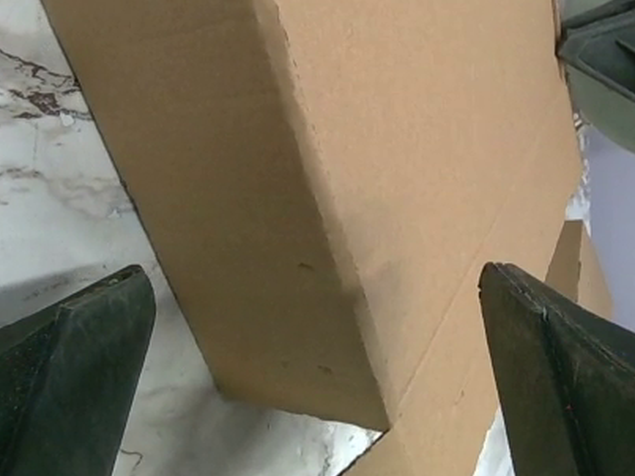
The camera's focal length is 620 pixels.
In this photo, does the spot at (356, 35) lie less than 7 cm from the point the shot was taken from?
no

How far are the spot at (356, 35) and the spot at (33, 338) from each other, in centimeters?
I get 9.5 cm.

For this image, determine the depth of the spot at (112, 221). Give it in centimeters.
The spot at (112, 221) sits about 16.6 cm away.

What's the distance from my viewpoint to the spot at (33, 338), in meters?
About 0.099 m from the camera.

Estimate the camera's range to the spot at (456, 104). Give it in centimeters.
The depth is 20.1 cm.

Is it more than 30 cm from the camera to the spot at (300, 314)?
no

